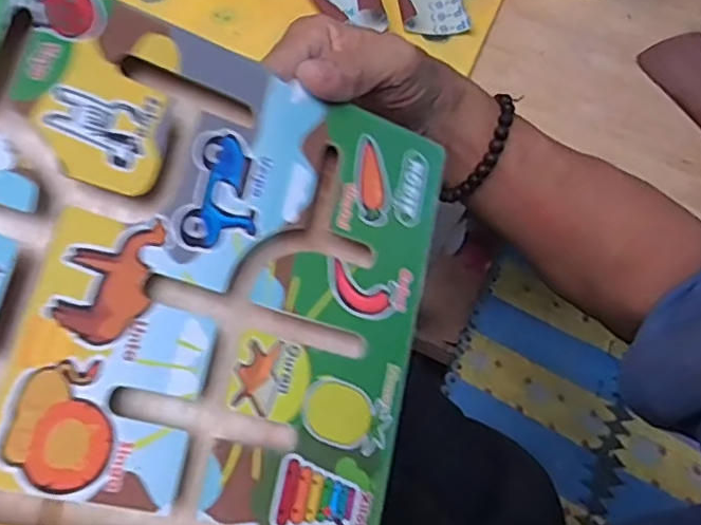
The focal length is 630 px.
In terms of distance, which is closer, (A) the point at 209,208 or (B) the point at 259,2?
(A) the point at 209,208

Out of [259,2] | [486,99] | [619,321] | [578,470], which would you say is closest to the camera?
[486,99]

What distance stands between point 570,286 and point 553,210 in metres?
0.061

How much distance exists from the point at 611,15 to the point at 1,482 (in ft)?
2.208

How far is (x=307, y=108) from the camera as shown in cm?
27.7

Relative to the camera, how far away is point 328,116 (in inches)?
11.17

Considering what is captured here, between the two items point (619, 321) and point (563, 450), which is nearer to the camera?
point (619, 321)

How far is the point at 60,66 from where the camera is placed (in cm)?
22.4

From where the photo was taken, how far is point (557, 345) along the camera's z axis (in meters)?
0.857

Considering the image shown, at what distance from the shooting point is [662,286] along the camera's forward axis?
0.415 m

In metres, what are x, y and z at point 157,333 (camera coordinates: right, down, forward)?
(-0.075, 0.027, 0.238)

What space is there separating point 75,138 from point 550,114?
1.527ft

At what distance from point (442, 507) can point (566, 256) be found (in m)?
0.230

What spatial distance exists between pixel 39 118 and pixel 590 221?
1.037 feet

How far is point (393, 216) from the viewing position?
0.300 m

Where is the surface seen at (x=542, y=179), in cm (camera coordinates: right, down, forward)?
(11.4, -5.2, 39.2)

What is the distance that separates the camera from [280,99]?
271 millimetres

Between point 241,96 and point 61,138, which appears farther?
point 241,96

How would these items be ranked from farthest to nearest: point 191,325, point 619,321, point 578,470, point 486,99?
point 578,470, point 619,321, point 486,99, point 191,325

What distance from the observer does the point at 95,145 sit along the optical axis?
9.02 inches

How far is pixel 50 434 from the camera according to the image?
21.7 cm

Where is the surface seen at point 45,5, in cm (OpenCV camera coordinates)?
(-11.8, -10.0, 22.1)

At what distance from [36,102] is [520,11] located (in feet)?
1.781
